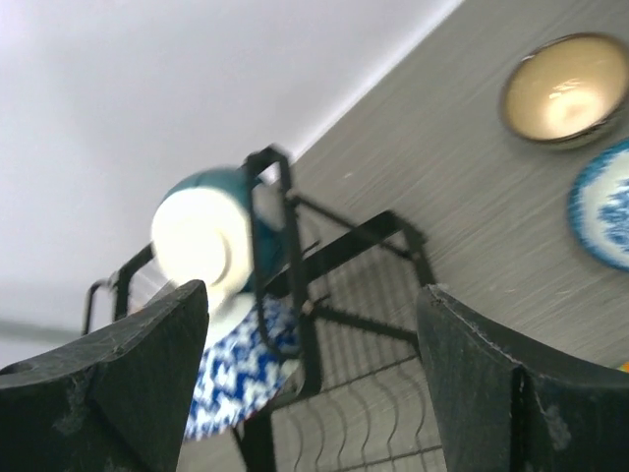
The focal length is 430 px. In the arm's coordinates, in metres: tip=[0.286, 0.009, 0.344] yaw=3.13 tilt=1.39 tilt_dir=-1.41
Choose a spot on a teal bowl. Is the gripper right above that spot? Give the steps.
Teal bowl: pixel (202, 231)
Spot straight below the gripper: (569, 381)
Error right in the image ≈ -0.154 m
Error up in the image ≈ 0.094 m
Image right, in the arm's axes = (cos(yaw), sin(yaw)) = (cos(3.13), sin(3.13)) = (-1.000, 0.012)
Image up, in the arm's axes = (-sin(yaw), cos(yaw)) = (-0.012, -1.000)
Move = error right × image right + error up × image up = -0.154 × (-1.000, 0.012) + 0.094 × (-0.012, -1.000) = (0.153, -0.096) m
Goal = tip + move = (0.286, 0.009) + (0.153, -0.096) = (0.439, -0.087) m
Length of the move = √(0.153² + (-0.096)²) = 0.181 m
Lined up (within 0.02 m)? 0.181 ≥ 0.02, so no
